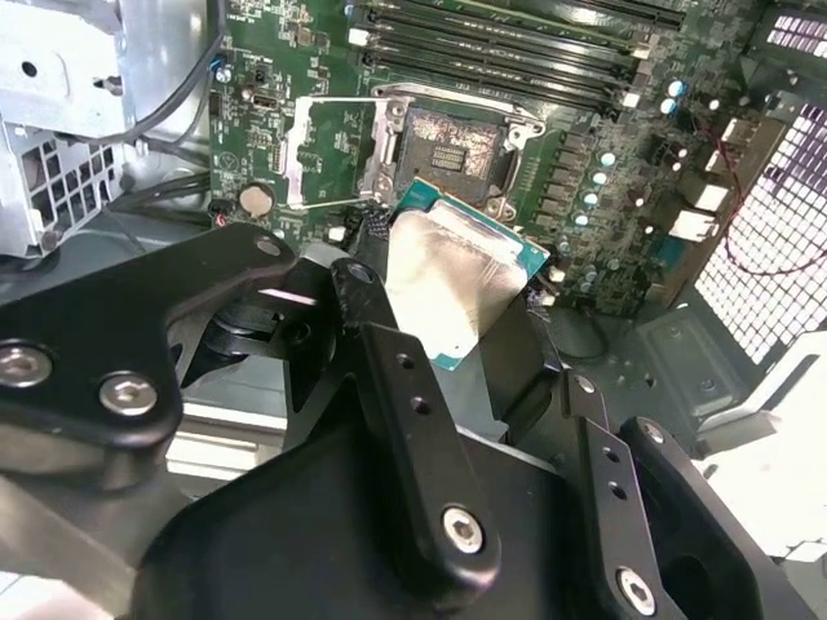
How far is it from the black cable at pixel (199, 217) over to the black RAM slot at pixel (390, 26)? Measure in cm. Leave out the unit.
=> 18.1
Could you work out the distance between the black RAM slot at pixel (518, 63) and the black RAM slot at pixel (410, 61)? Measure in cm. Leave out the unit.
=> 5.9
